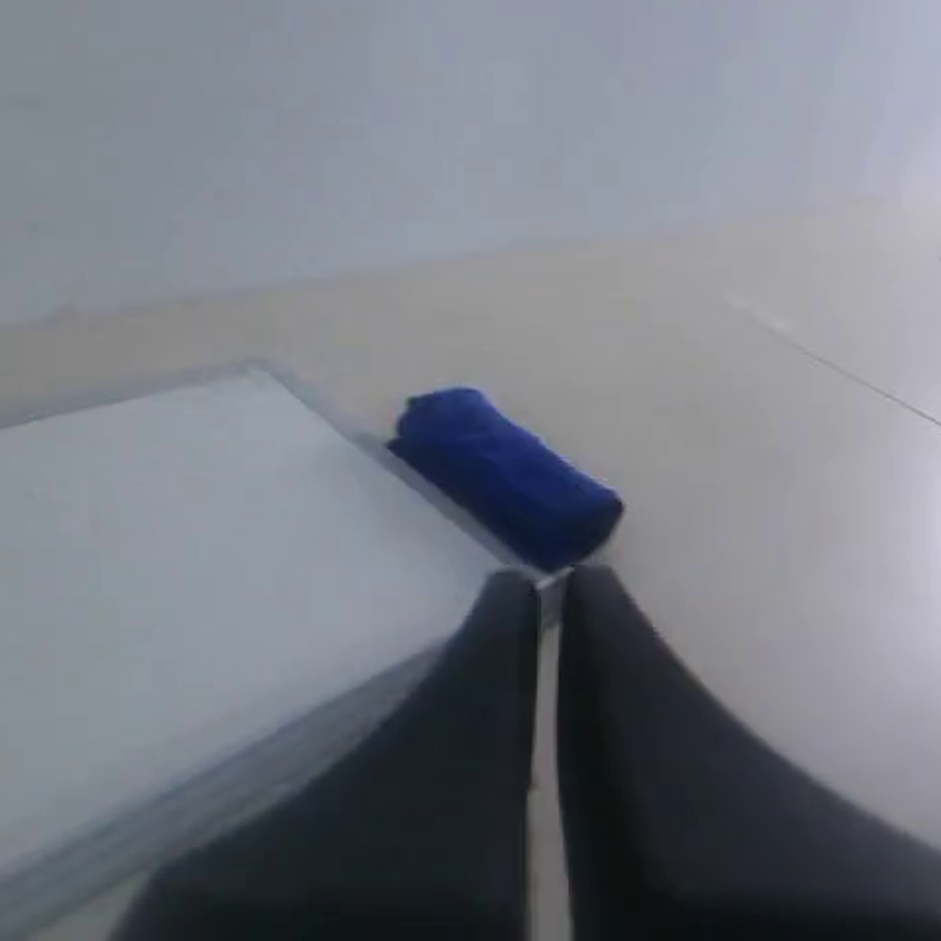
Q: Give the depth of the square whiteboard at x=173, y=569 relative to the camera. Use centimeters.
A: Roughly 50.0 cm.
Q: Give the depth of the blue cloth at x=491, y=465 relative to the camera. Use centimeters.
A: Roughly 58.5 cm.
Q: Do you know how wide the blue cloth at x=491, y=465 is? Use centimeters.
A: roughly 6.2 cm
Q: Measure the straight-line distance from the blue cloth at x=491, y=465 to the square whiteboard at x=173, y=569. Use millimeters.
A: 186 mm or so.
